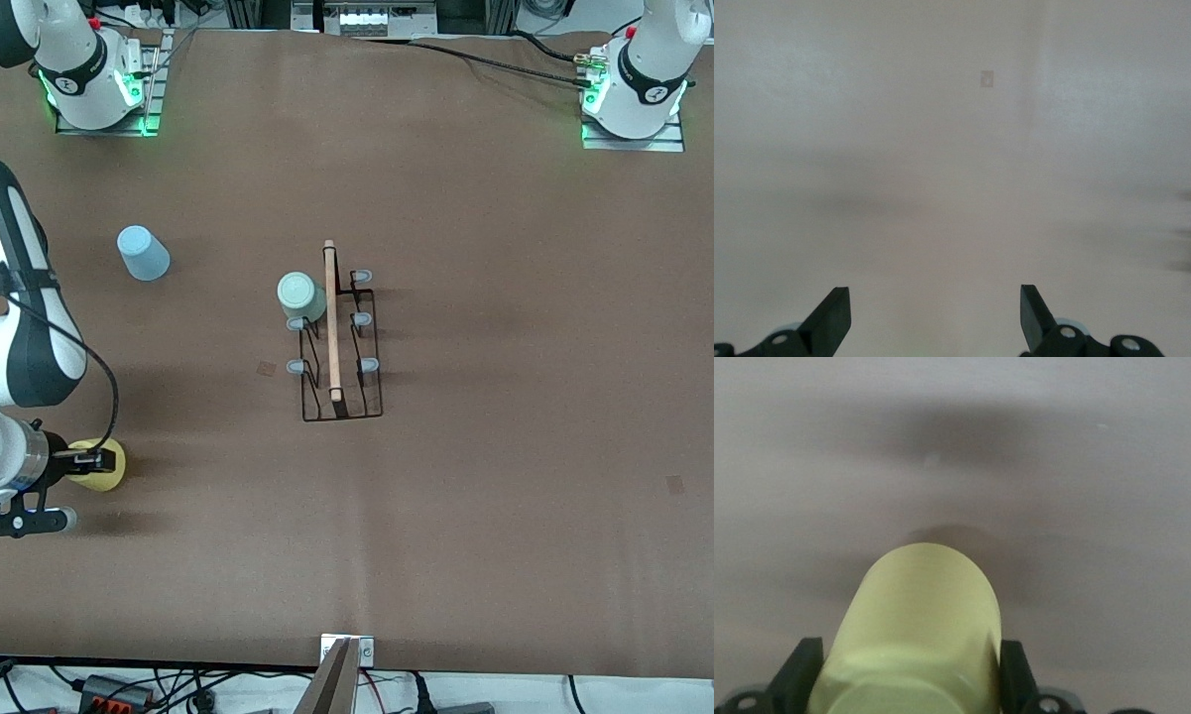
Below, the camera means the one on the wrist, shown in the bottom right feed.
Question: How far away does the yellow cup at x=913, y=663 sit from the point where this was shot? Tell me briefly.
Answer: About 0.122 metres from the camera.

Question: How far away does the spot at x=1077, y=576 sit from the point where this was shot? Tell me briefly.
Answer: About 0.256 metres from the camera.

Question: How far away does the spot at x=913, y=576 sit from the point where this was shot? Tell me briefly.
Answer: About 0.166 metres from the camera.

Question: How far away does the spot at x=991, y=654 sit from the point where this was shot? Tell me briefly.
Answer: About 0.147 metres from the camera.

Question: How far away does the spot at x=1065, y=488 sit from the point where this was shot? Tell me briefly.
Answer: About 0.242 metres from the camera.

